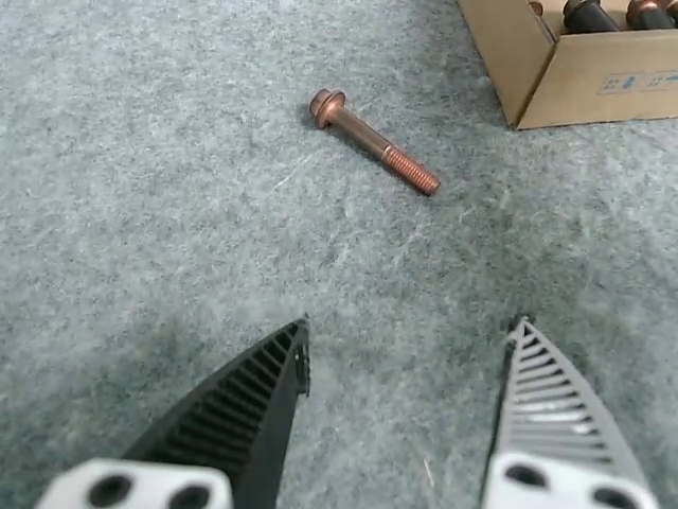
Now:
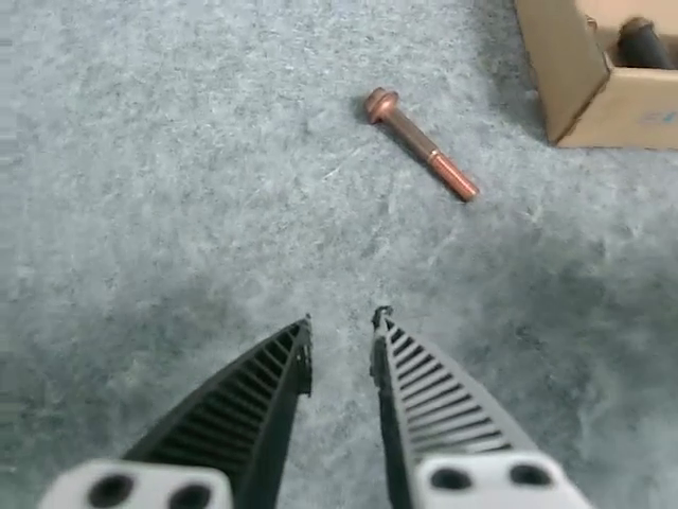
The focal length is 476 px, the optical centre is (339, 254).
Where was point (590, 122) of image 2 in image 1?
[546, 98]
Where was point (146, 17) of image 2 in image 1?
[76, 51]
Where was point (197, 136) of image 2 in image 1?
[135, 161]
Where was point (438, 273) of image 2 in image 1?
[406, 273]
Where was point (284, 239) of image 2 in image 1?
[235, 257]
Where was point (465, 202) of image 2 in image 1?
[427, 195]
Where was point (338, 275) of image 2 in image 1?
[297, 288]
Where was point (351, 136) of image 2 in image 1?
[300, 143]
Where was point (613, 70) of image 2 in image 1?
[560, 39]
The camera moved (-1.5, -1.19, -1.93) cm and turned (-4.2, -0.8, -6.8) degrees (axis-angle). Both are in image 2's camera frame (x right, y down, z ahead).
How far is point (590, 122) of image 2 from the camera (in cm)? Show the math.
Match in image 1: (546, 98)
Lens distortion: small
Without the rotation = (546, 98) rotated by (4.2, 0.8, 6.8) degrees = (579, 84)
Shift in y = 84 - 122 = -38 px
Pixels from centre = 84 - 254 = -170 px
Depth = (focal length * move down - pixels from centre * move ahead) / shift = (476 * (-1.19) - (-170) * (-1.93)) / (-38) = (-566.44 - 328.1) / (-38) = -894.54 / (-38) = 23.5 cm
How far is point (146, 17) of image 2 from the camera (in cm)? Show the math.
Match in image 1: (76, 51)
Lens distortion: small
Without the rotation = (76, 51) rotated by (4.2, 0.8, 6.8) degrees = (104, -21)
Shift in x = 104 - 146 = -42 px
Pixels from centre = 104 - 339 = -235 px
Depth = (focal length * move right - pixels from centre * move ahead) / shift = (476 * (-1.5) - (-235) * (-1.93)) / (-42) = (-714 - 453.55) / (-42) = -1167.55 / (-42) = 27.8 cm
